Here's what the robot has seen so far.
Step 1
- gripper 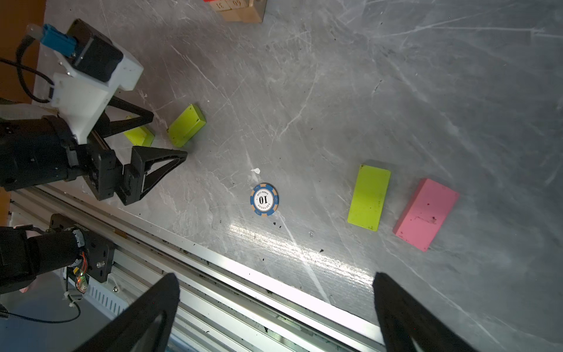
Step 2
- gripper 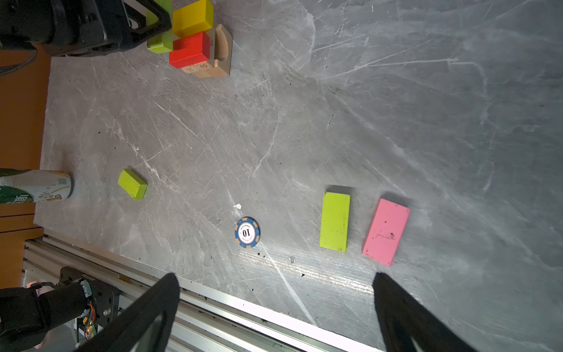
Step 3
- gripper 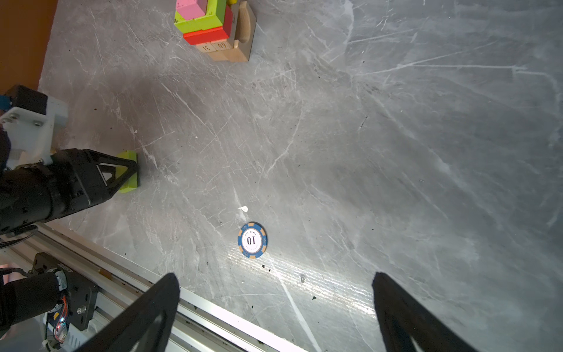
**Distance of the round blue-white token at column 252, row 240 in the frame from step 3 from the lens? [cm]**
24 centimeters

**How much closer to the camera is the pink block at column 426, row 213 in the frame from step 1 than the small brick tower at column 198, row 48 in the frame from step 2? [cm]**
7 centimeters

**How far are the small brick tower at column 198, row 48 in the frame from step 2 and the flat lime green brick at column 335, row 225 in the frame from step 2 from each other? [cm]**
27 centimeters

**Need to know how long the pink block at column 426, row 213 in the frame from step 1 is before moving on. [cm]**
6 centimeters

